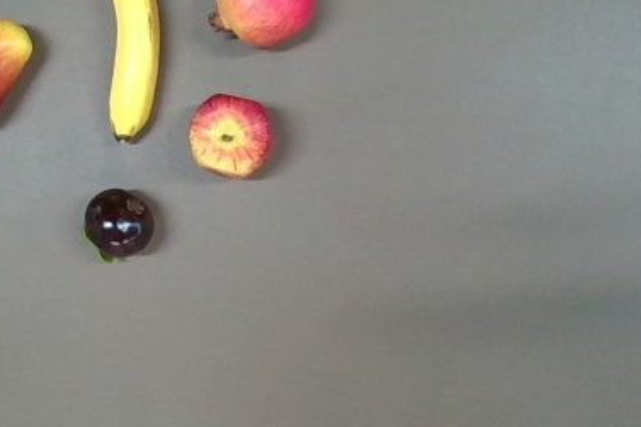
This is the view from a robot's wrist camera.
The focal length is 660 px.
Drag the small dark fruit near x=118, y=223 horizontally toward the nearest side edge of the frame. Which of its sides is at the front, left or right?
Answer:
left
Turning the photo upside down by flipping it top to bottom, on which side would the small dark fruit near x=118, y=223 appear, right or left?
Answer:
left
